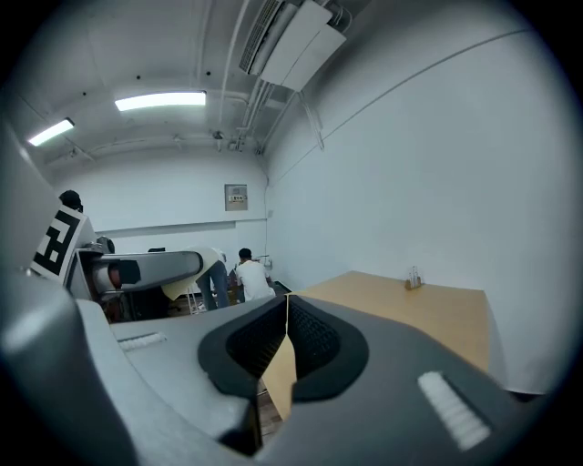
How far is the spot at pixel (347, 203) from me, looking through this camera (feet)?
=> The spot at pixel (347, 203) sits about 3.7 feet away.
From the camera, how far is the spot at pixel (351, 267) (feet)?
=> About 3.8 feet.
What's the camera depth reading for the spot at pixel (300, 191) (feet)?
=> Somewhere near 5.7 feet.
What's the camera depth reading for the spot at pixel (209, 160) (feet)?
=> Close to 7.3 feet.
